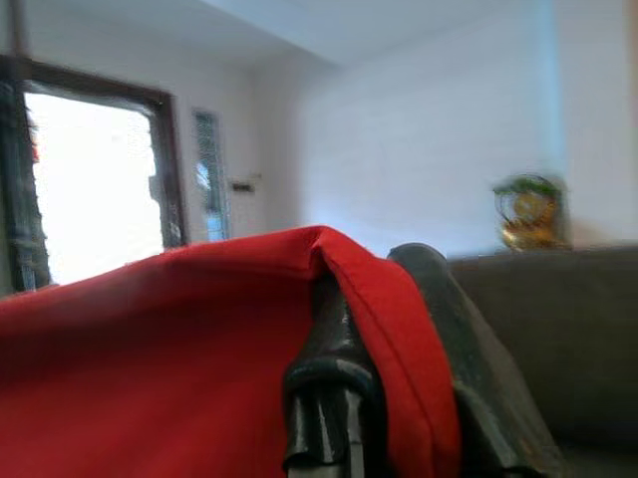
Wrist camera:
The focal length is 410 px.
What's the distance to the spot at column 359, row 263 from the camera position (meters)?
Approx. 0.066 m.
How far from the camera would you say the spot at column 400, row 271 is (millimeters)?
Approx. 67 mm.
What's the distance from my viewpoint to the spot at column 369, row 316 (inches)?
Approx. 2.4 in.
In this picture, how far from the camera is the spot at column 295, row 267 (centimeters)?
Approx. 7.5 cm.
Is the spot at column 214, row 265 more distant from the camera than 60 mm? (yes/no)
Yes.
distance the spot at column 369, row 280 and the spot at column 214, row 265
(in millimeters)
Approx. 33 mm.
